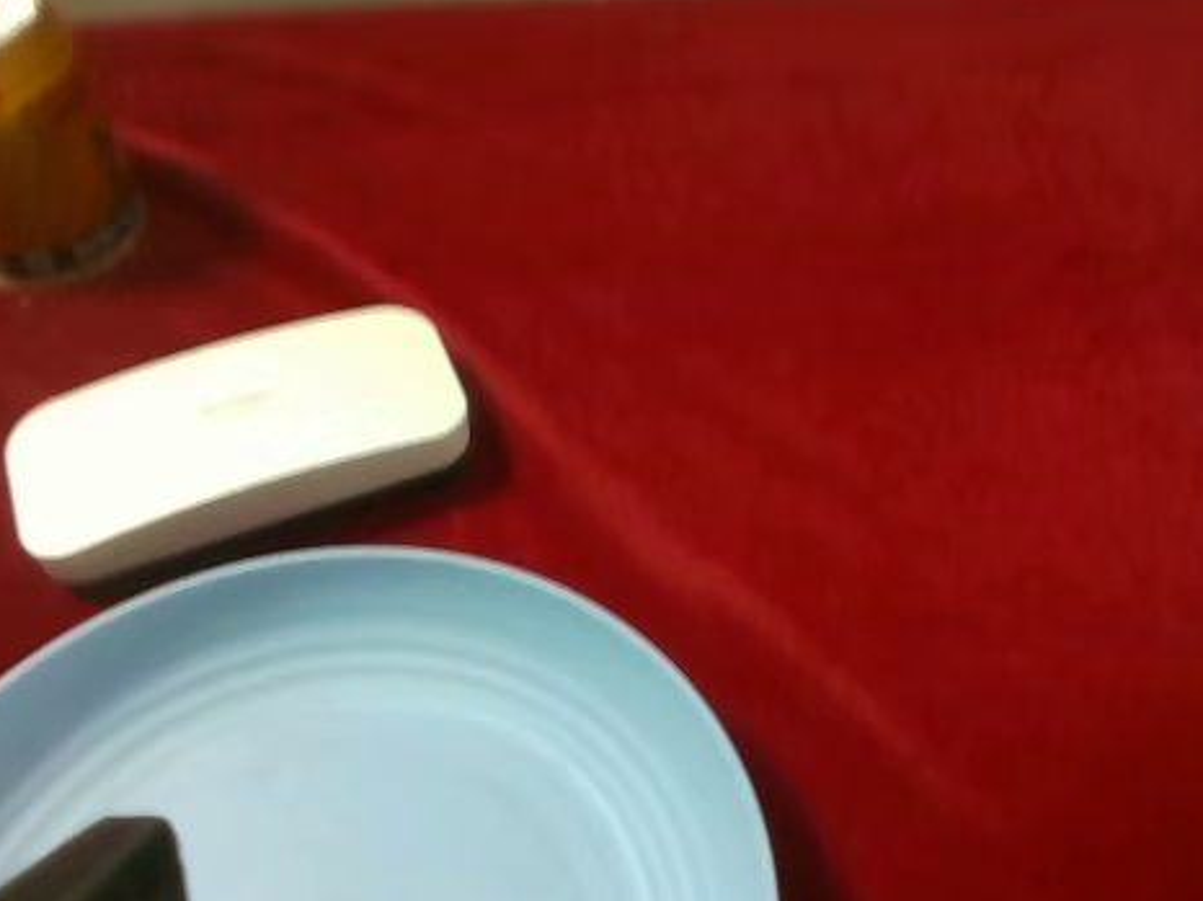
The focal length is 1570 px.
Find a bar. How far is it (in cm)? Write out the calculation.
Position in the image: (236, 442)
Endpoints: (11, 509), (453, 366)
Apparent size = sqrt((453 - 11)**2 + (509 - 366)**2) = 465 px
Physical size ~ 12.8 cm
Distance from the camera = focal length * physical size / apparent size = 1570 * 12.8 / 465 = 43.2 cm
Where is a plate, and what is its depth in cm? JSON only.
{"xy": [373, 850], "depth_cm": 39.9}
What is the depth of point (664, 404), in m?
0.498
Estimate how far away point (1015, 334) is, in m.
0.513
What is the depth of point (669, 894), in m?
0.383
